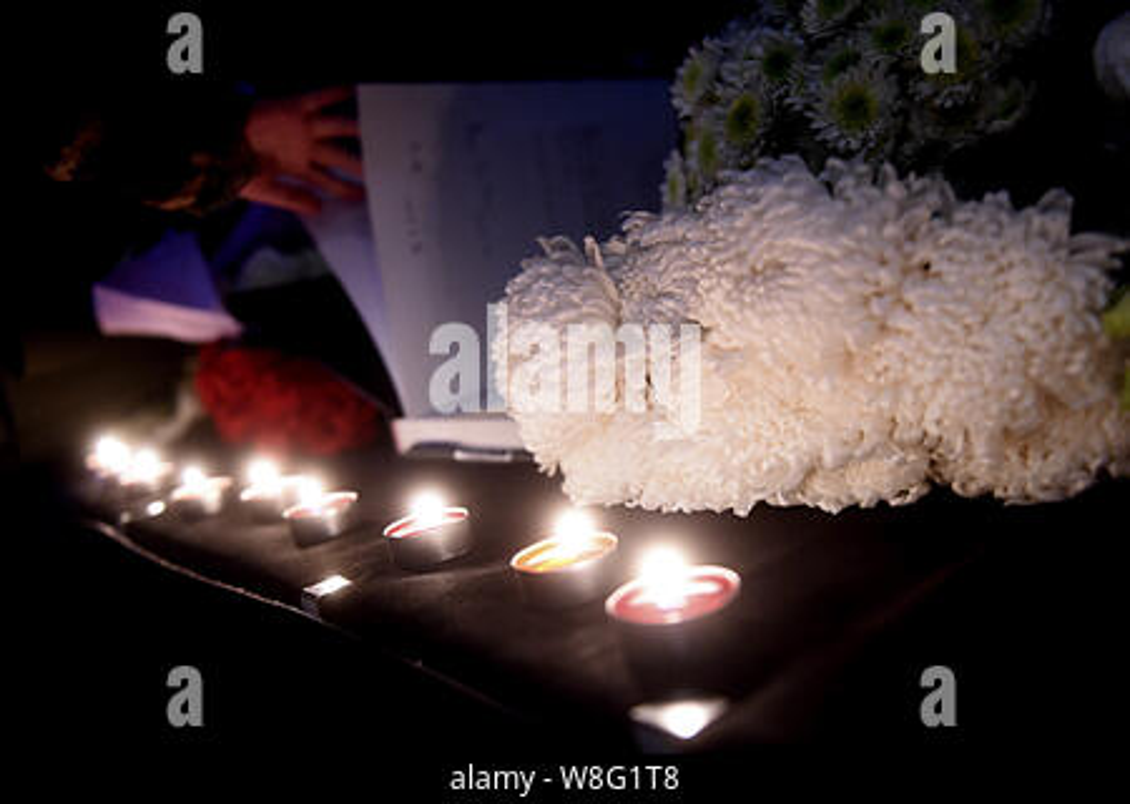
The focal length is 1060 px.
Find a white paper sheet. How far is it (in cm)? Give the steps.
Location: (490, 197)
Opposite edges: (360, 307), (661, 81)
Size in pixels = sqrt((661 - 360)^2 + (307 - 81)^2) = 376 px
Actual size ≈ 21.4 cm
Depth = focal length * actual size / size in pixels = 1060 * 21.4 / 376 = 60.3 cm
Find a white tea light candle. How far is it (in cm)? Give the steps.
Location: (430, 533)
Opposite edges: (390, 548), (468, 516)
Size in pixels = sqrt((468 - 390)^2 + (548 - 516)^2) = 84 px
Actual size ≈ 3.4 cm
Depth = focal length * actual size / size in pixels = 1060 * 3.4 / 84 = 42.9 cm
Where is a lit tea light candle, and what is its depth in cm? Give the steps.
Location: (676, 624)
Opposite edges: (654, 554), (699, 687)
Size in pixels = sqrt((699 - 654)^2 + (687 - 554)^2) = 140 px
Actual size ≈ 4.2 cm
Depth = focal length * actual size / size in pixels = 1060 * 4.2 / 140 = 31.8 cm
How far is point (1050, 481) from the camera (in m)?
0.355
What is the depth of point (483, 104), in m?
0.600
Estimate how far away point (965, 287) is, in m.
0.329
